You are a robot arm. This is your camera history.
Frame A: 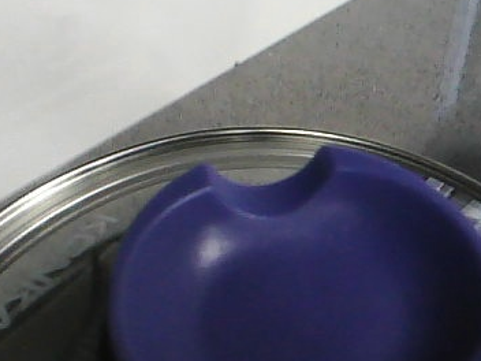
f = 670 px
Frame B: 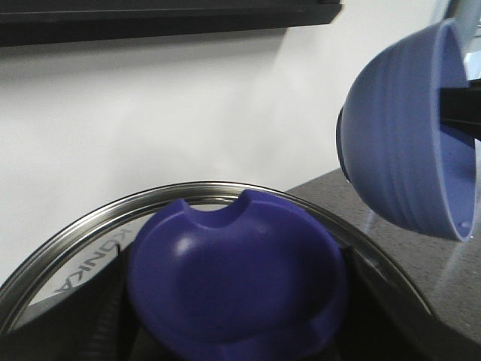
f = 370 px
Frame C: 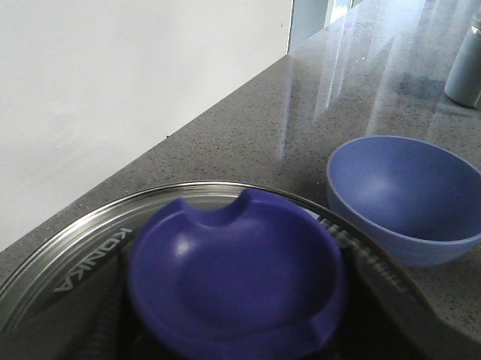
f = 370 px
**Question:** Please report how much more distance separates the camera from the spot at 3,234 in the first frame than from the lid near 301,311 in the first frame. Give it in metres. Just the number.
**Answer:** 0.068

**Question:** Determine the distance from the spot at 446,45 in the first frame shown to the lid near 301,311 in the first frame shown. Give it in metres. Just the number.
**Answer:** 0.466

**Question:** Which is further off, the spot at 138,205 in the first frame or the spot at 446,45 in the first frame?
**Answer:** spot at 446,45 in the first frame

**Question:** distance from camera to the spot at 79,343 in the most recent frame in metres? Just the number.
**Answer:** 0.066

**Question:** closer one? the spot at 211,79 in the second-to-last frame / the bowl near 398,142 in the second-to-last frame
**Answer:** bowl near 398,142 in the second-to-last frame

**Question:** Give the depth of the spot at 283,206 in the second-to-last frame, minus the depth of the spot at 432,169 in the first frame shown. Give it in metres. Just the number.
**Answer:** -0.080

